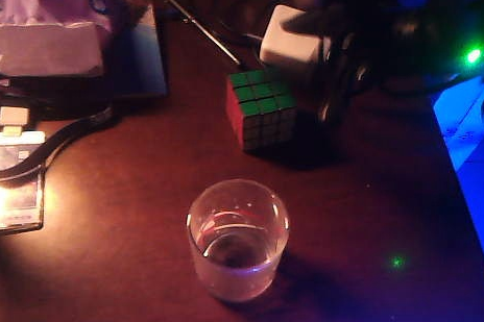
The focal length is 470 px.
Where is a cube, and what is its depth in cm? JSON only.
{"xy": [259, 100], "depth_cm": 47.5}
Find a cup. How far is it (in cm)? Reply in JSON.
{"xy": [238, 218], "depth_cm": 43.8}
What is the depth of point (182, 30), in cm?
58.8
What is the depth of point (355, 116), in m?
0.564
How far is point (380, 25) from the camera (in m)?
0.406
